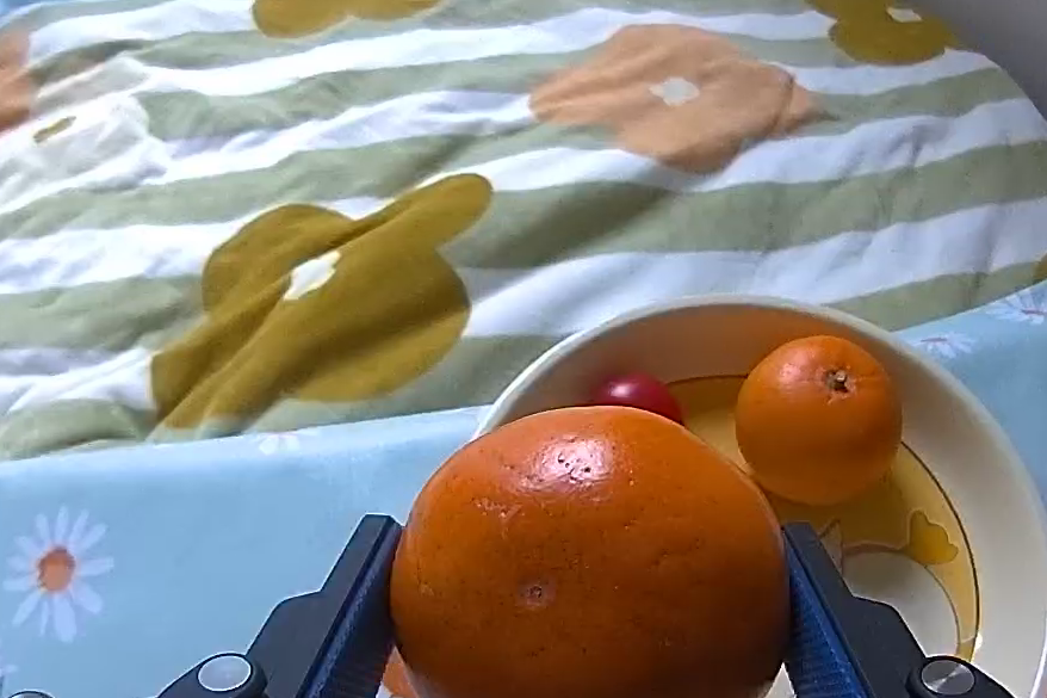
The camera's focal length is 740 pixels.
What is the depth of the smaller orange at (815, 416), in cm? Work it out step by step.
True size: about 5.4 cm
Edge pixels: (772, 352), (864, 489)
Apparent size = sqrt((864 - 772)^2 + (489 - 352)^2) = 165 px
Depth = focal length * true size / apparent size = 740 * 5.4 / 165 = 24.2 cm
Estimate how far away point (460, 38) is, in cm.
78.1
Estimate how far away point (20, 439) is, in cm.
44.6
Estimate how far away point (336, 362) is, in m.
0.496
